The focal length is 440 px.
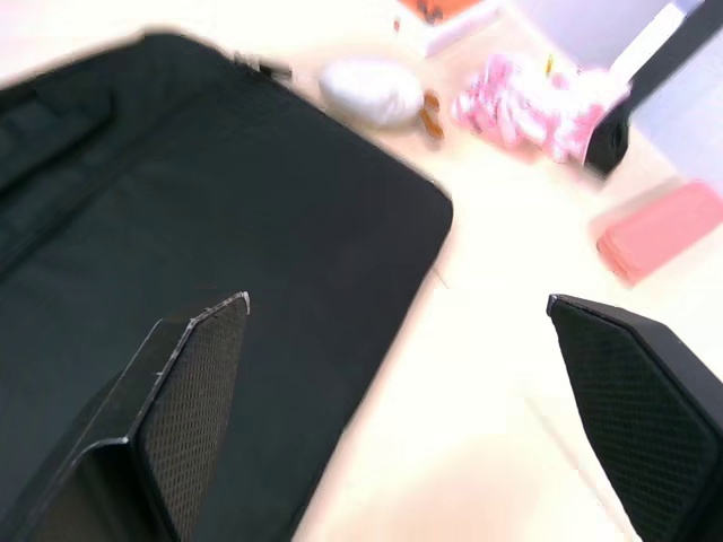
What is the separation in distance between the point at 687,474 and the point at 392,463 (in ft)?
0.775

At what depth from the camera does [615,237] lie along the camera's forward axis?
1.424ft

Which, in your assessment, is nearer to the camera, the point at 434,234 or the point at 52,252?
the point at 52,252

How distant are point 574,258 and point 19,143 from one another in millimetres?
444

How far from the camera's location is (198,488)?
0.073 meters

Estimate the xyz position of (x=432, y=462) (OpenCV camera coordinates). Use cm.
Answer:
(4.2, 12.3, 28.5)

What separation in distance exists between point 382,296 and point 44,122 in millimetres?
253

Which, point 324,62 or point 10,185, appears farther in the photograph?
point 324,62

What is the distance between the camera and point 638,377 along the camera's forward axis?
0.237ft

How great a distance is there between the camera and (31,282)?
0.238 metres

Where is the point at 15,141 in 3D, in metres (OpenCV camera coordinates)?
(-0.222, -0.083, 0.274)

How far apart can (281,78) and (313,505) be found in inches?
13.43

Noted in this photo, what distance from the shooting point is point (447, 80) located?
0.488m

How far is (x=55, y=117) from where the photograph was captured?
0.952ft

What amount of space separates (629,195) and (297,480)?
45.8cm

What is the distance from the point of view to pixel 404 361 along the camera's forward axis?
315mm

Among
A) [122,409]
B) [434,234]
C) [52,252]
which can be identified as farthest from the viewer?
[434,234]

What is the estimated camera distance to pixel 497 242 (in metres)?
0.396

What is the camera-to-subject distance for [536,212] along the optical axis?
0.430 metres

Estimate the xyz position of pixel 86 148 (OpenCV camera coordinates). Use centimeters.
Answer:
(-18.5, -8.2, 28.7)

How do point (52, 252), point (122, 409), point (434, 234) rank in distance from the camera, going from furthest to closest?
point (434, 234)
point (52, 252)
point (122, 409)

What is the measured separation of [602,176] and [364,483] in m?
0.419

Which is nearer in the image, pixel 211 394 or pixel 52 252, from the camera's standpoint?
pixel 211 394
